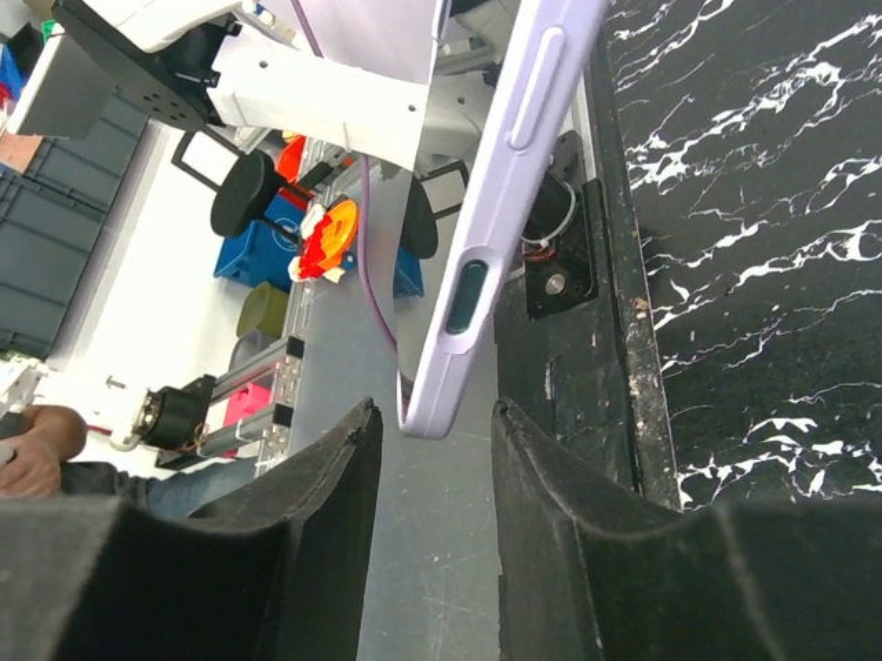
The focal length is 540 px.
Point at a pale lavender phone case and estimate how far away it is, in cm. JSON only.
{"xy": [556, 30], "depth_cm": 7.4}
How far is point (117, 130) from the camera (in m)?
2.243
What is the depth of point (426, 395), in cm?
12.3
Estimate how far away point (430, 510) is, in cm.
50.2
